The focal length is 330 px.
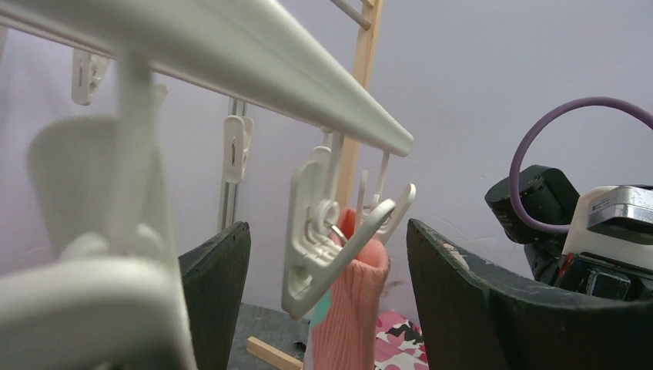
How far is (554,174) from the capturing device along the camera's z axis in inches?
12.23

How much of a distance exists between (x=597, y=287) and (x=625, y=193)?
0.220 ft

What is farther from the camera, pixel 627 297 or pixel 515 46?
pixel 515 46

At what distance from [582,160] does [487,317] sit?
704 mm

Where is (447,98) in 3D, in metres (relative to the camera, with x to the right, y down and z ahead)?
(0.226, -0.172, 0.651)

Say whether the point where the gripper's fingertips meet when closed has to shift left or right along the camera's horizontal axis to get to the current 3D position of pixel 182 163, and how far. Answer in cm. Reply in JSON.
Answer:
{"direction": "left", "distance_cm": 27.1}

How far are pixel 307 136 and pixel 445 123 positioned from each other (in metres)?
0.284

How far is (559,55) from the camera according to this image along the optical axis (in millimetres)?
602

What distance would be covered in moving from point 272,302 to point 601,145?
29.29 inches

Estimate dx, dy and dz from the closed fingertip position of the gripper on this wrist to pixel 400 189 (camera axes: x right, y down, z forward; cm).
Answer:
(14.5, -1.2, 54.3)

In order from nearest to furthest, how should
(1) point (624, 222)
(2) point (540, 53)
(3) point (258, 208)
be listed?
(1) point (624, 222) → (2) point (540, 53) → (3) point (258, 208)

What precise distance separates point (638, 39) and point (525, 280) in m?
0.752

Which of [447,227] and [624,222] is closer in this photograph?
[624,222]

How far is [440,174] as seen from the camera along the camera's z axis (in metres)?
0.673

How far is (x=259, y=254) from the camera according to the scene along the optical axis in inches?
30.55

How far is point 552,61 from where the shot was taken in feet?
1.987

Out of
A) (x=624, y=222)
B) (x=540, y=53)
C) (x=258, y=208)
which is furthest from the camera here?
(x=258, y=208)

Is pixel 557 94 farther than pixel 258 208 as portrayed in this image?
No

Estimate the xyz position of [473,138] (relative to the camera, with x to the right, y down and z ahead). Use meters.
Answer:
(0.279, -0.094, 0.651)

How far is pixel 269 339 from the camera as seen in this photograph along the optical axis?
64.1 cm

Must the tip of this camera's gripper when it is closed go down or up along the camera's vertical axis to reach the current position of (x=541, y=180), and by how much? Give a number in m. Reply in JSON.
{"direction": "up", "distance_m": 0.024}

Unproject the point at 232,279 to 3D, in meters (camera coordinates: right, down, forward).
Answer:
(-0.036, 0.033, 0.119)

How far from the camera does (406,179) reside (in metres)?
0.688

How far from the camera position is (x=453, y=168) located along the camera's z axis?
666 mm

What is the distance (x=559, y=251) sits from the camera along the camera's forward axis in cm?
29.8

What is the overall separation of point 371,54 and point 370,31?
2.9cm

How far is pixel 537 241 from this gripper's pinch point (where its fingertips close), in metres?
0.259
